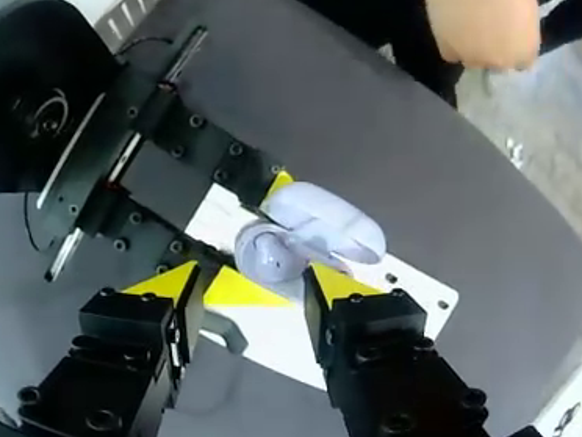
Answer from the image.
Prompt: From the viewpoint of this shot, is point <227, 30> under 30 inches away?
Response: yes

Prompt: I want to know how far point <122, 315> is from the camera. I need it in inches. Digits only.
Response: 2.9

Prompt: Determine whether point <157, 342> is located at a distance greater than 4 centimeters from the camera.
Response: yes

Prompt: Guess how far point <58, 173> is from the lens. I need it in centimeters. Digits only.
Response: 10.4

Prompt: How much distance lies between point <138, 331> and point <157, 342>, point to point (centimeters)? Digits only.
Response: 0.5

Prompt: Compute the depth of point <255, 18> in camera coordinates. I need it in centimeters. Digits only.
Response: 29.2

